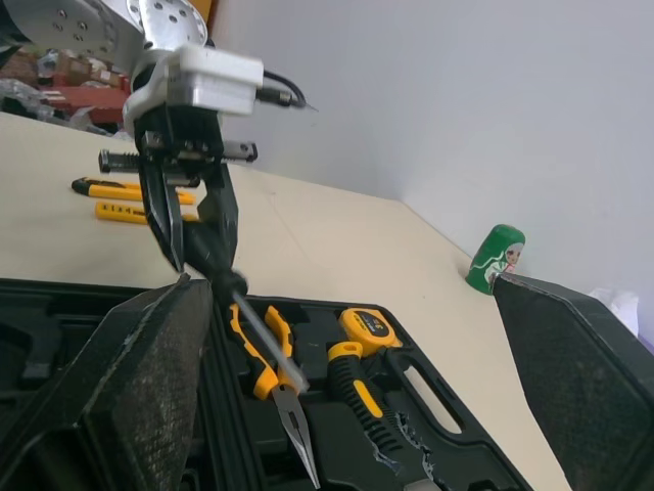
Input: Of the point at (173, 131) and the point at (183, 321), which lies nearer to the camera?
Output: The point at (183, 321)
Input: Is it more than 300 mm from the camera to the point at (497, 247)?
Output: Yes
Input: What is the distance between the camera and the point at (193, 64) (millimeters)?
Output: 173 mm
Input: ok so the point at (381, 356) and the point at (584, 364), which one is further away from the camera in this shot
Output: The point at (381, 356)
